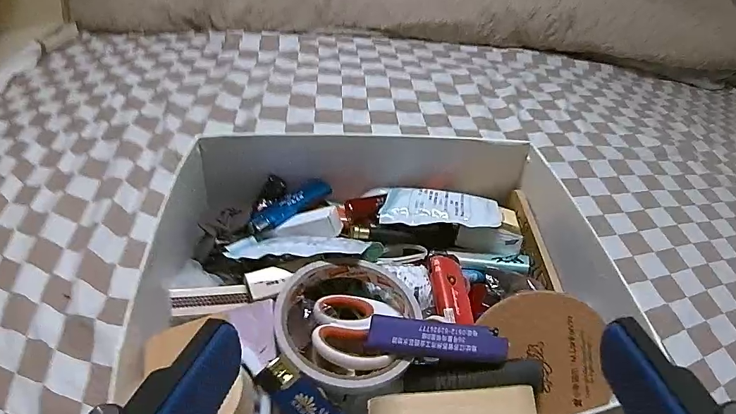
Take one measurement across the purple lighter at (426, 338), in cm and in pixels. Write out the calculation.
Real size ≈ 7.9 cm
Opposite edges: (368, 333), (507, 346)
Size in pixels = √((507 - 368)² + (346 - 333)²) = 140 px
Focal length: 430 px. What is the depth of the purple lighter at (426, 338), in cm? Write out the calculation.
Depth = focal length · real size / size in pixels = 430 · 7.9 / 140 = 24.3 cm
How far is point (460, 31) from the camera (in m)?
0.90
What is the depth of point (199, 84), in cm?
62.0
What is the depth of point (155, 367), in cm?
19.0
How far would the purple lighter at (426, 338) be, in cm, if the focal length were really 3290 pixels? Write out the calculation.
Depth = focal length · real size / size in pixels = 3290 · 7.9 / 140 = 185.7 cm
